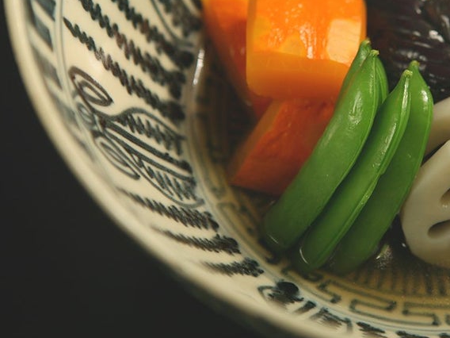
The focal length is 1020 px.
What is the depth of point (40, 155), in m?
0.271
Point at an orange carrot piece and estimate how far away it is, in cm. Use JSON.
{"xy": [232, 43], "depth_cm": 27.9}
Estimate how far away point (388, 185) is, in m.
0.241
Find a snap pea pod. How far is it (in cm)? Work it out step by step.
Location: (389, 183)
Endpoints: (345, 272), (429, 87)
Span in pixels = √((429 - 345)² + (272 - 87)²) = 203 px
Real span ≈ 4.8 cm
Depth = focal length × real span / span in pixels = 1020 × 4.8 / 203 = 24.1 cm
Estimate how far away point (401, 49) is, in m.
0.264
